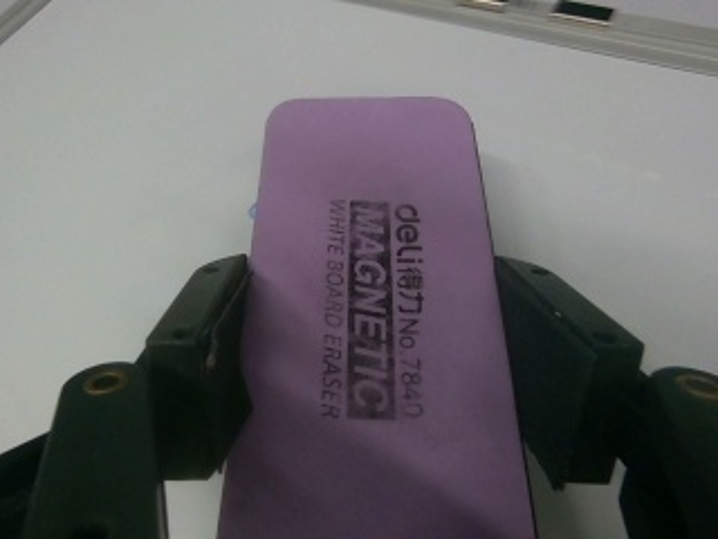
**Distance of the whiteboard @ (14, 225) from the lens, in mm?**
164 mm

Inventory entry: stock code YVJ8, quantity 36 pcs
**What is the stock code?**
YVJ8

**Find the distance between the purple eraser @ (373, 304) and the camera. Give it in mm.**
84 mm

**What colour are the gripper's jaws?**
The gripper's jaws are black.

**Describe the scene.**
A black two-jaw gripper holds a purple magnetic whiteboard eraser with dark printed text on it. Behind it is a plain white board, with a pale frame edge visible at the top right.

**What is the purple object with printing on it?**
It is a Deli magnetic whiteboard eraser.

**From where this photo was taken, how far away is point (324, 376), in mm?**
79 mm

